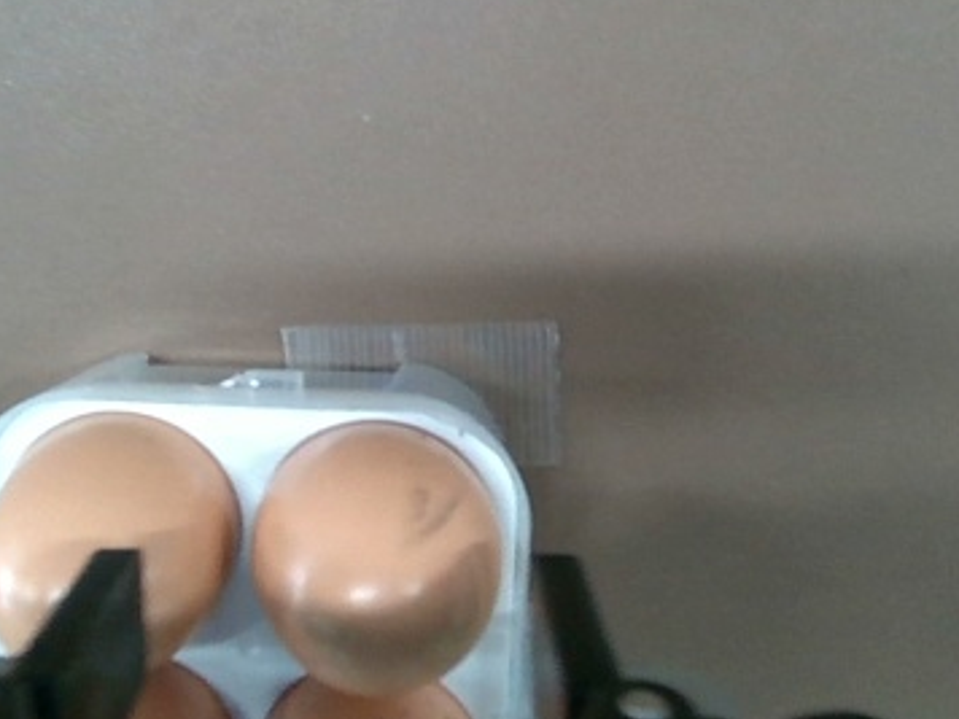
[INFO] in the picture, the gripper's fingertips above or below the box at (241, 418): Below
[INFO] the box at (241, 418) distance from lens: 18.5 cm
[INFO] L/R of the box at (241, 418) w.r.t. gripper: Left
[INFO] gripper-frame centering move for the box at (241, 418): Left: 1.9 cm / up: 2.3 cm
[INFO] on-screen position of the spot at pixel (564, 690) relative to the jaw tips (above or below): Below
